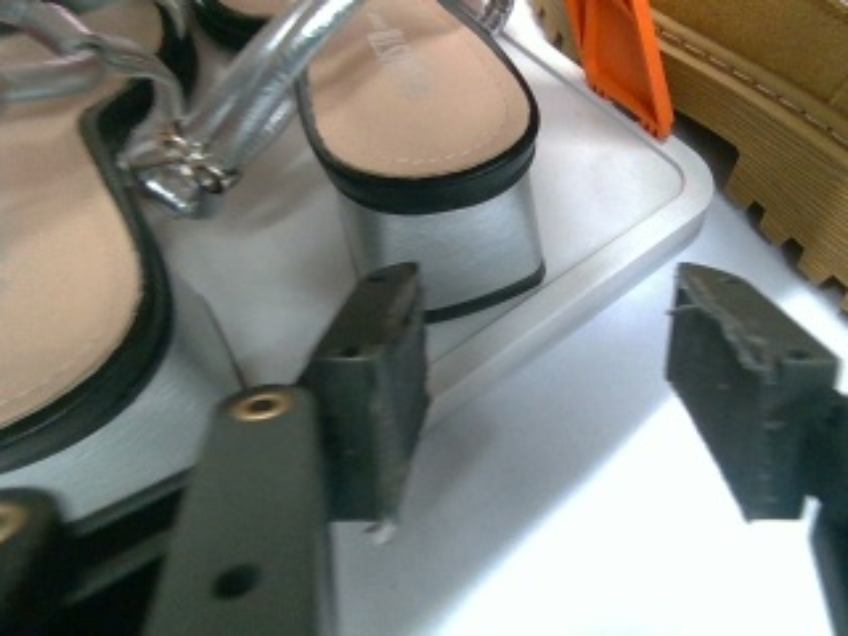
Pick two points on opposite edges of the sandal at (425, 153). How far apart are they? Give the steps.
Physical size ~ 4.6 cm
Opposite edges: (337, 187), (536, 113)
Size in the image = sqrt((536 - 337)**2 + (187 - 113)**2) = 212 px
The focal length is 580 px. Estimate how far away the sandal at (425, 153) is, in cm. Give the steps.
Distance = focal length * physical size / size in the image = 580 * 4.6 / 212 = 12.6 cm
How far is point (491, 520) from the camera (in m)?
0.140
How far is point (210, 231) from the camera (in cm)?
17.4
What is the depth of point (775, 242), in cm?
18.5
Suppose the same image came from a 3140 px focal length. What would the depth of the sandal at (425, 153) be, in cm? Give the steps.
Distance = focal length * physical size / size in the image = 3140 * 4.6 / 212 = 68.1 cm
